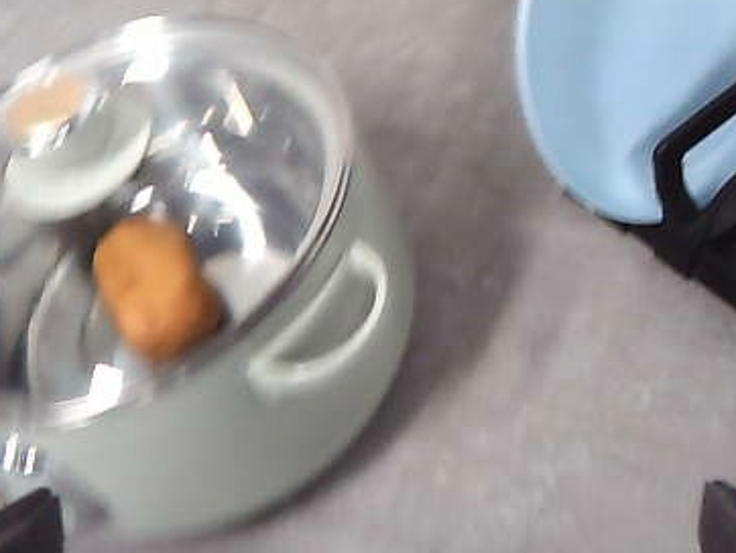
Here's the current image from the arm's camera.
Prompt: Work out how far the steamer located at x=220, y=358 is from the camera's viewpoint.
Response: 0.367 metres

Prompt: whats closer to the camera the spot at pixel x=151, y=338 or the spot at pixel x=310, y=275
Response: The spot at pixel x=310, y=275

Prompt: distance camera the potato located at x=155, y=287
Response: 0.453 metres

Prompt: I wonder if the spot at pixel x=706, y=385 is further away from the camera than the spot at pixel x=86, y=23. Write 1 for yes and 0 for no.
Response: 0

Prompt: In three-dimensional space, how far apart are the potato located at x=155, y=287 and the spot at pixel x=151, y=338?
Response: 0.025 metres

